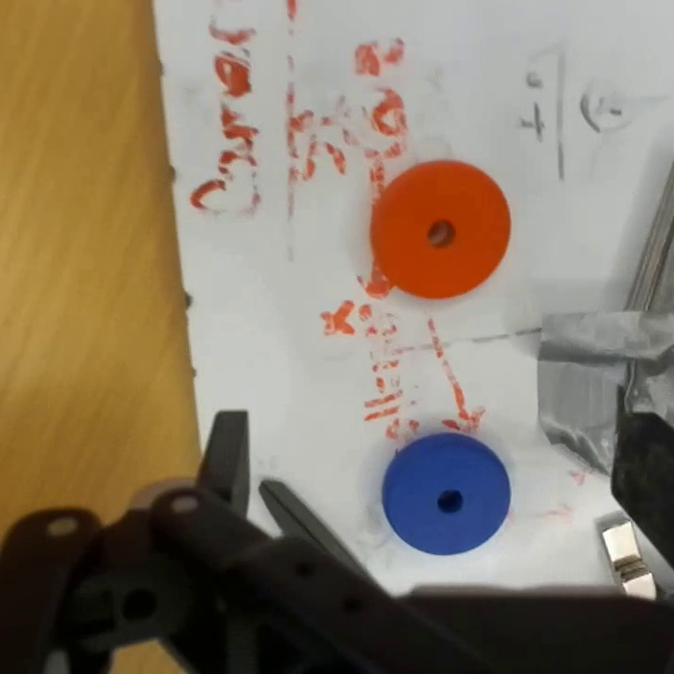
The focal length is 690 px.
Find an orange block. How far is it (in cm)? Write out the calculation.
Pixel: (409, 258)
Opposite edges: (371, 229), (510, 229)
Size in the image = 510 - 371 = 139 px
Real size ~ 3.8 cm
Depth = focal length * real size / size in the image = 690 * 3.8 / 139 = 18.9 cm
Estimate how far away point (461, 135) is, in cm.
18.7
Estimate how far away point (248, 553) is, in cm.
9.5
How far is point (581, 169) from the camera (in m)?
0.190
